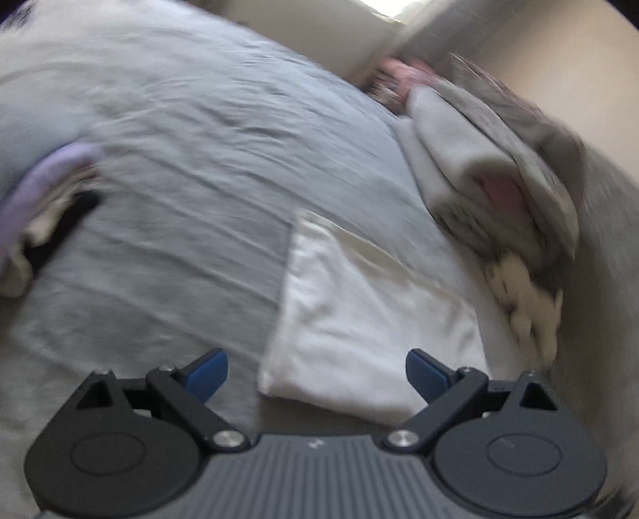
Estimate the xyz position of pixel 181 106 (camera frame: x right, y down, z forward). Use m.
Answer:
(-0.198, -0.258, 0.355)

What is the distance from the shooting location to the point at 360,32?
1590 millimetres

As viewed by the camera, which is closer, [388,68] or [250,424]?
[250,424]

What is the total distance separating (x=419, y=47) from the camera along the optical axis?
1.543 metres

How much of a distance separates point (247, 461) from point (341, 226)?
369mm

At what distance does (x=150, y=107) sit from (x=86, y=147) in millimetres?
192

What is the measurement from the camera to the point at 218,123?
1.251 feet

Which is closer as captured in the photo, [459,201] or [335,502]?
[335,502]

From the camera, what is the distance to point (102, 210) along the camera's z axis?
20.7 centimetres

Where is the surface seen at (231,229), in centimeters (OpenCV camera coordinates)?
(-8.3, -5.1, 28.5)

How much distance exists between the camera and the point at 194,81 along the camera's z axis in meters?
0.419

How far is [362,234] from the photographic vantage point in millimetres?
421

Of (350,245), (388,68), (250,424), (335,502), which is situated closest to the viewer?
(335,502)

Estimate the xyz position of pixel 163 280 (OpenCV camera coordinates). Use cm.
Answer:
(-11.9, 0.0, 21.4)

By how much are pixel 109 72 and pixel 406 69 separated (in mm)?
1766

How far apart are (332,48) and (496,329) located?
2.153 m

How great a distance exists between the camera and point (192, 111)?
363 mm

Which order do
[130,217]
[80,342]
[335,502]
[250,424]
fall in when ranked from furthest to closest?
[130,217] > [250,424] > [80,342] > [335,502]

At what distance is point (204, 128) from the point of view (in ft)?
1.166

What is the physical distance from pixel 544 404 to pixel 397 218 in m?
0.491

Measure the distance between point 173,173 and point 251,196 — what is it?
0.094 meters

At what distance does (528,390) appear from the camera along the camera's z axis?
0.238ft

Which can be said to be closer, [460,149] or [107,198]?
[107,198]
